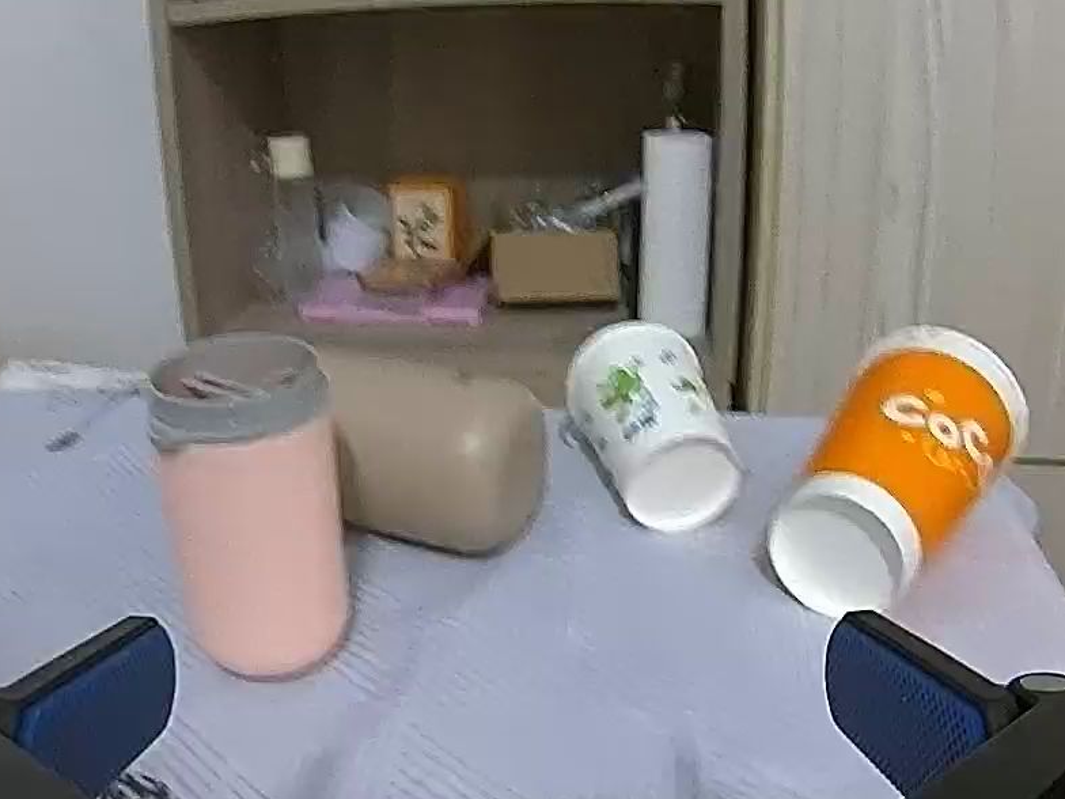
Teleop here, how wide is the pink cup at column 241, row 425 so I can set the jaws, in mm? Roughly is fine.
59 mm

Which object lies further away from the lens, the pink cup at column 241, row 425 or the orange paper cup at column 928, row 425?
the orange paper cup

How long is the pink cup at column 241, row 425 from one end to the other, in mm? Roughly is fine.
122 mm

Between the beige cylindrical container at column 438, row 457 and the orange paper cup at column 928, row 425, how far is it, in mm? Roughly is fine.
203 mm

